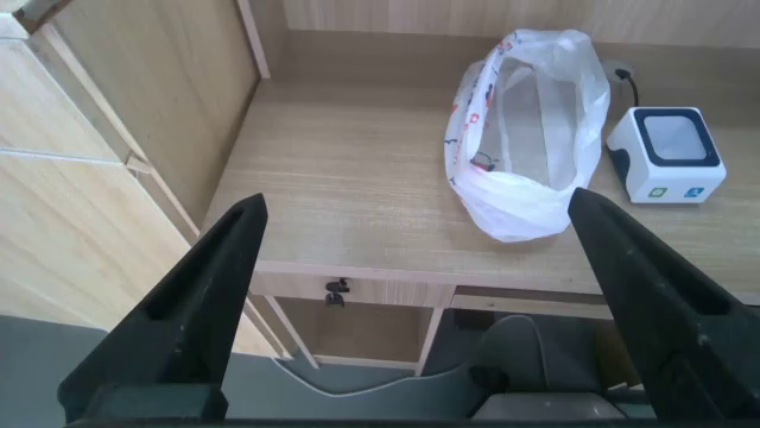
The bag near (521, 125): how wide?
A. 83.1 centimetres B. 40.2 centimetres C. 19.4 centimetres
C

Which of the bag near (521, 125) or the scanner near (667, 150) is the shorter distance from the camera?
A. the bag B. the scanner
B

